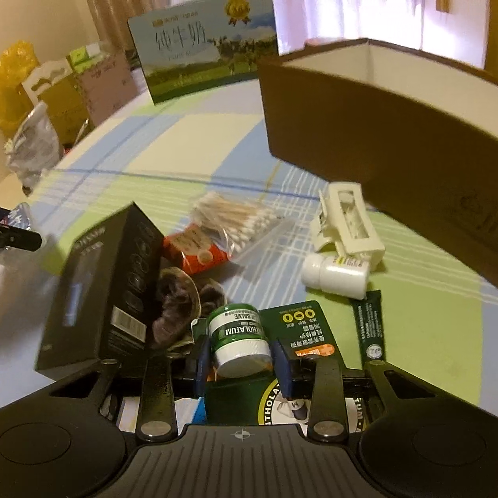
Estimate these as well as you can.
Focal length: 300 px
- Suppose a robot must pull the white clip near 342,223, not push it, so it ends up further off-centre in the image. Which side of the white clip should the gripper hold, right or left?
- right
- After a vertical flip (top swapped with bottom), which half of the image would the white cylinder near 333,275 be in, left or right?
- right
